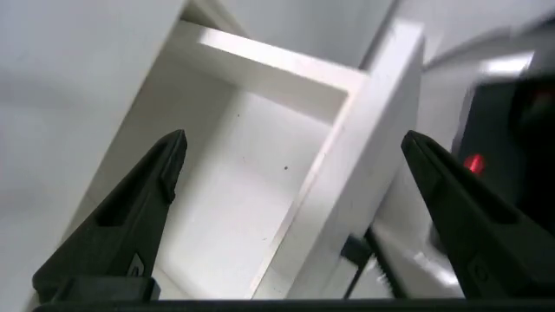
Q1. Which one's further back, the spot at (286, 41) or the spot at (35, 30)? Answer in a sentence.
A1. The spot at (286, 41), it's more distant.

Q2. The spot at (227, 42) vs the spot at (508, 276): is the first one nearer the camera? Reply YES or NO.
A2. NO

Q3. Give the depth of the spot at (106, 64) relative to the camera. Answer in a sentence.
A3. It's roughly 0.213 m from the lens.

Q4. Is it the spot at (532, 274) or the spot at (146, 256) that's farther from the camera? Answer in a sentence.
A4. The spot at (146, 256), it's more distant.

Q5. Measure the straight-line distance from the spot at (227, 42) to the spot at (146, 256). Tell me briefly.
A5. 0.213 m or so.

